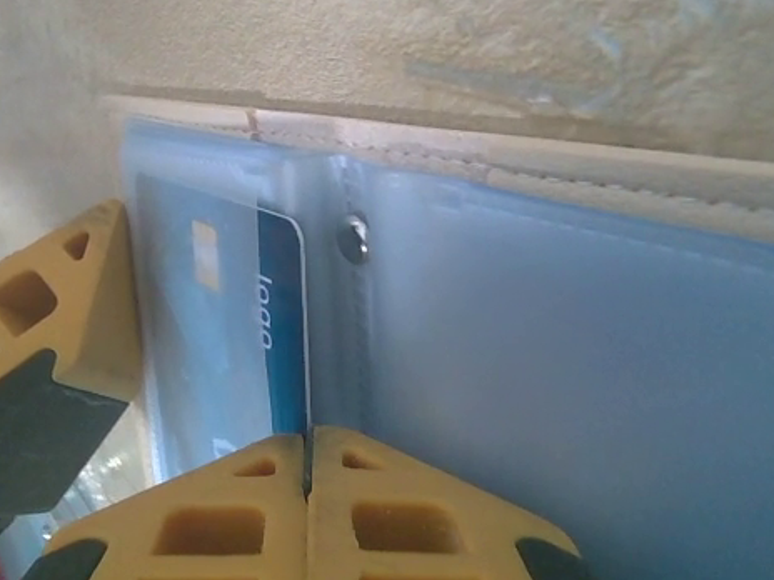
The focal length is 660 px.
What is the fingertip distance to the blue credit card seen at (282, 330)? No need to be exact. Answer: 2 cm
